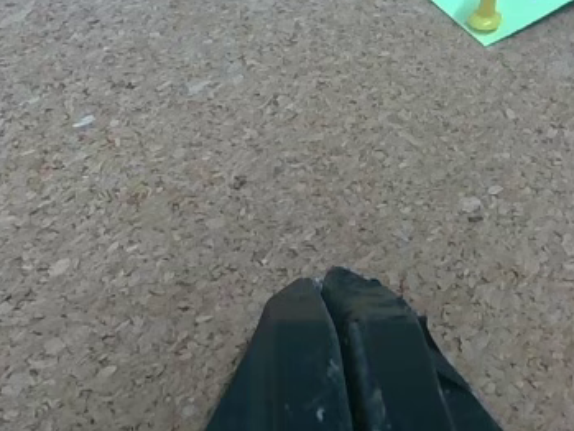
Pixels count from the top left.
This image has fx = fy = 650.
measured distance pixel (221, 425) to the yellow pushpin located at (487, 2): 0.127 m
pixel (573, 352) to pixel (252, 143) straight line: 0.069 m
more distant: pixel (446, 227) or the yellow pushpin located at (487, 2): the yellow pushpin located at (487, 2)
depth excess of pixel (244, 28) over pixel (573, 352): 0.051 m
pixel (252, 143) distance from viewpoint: 0.129 m
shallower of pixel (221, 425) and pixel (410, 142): pixel (221, 425)
